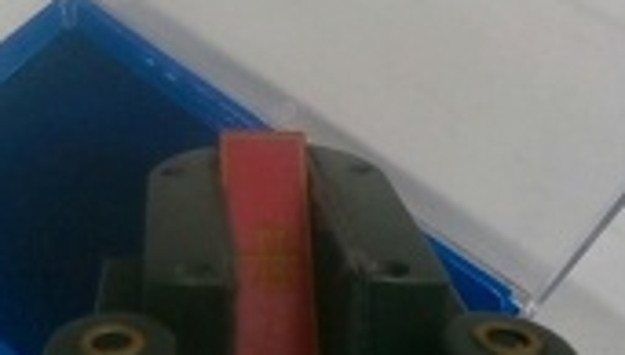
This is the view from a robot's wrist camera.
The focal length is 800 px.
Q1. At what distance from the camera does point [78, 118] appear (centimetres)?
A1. 18.1 centimetres.

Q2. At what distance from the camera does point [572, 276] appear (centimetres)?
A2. 19.1 centimetres.

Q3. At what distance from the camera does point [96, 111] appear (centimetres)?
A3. 18.2 centimetres.

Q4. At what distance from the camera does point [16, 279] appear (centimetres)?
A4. 15.9 centimetres.

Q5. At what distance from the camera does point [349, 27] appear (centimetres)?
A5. 20.6 centimetres.

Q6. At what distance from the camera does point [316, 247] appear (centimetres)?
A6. 9.3 centimetres.

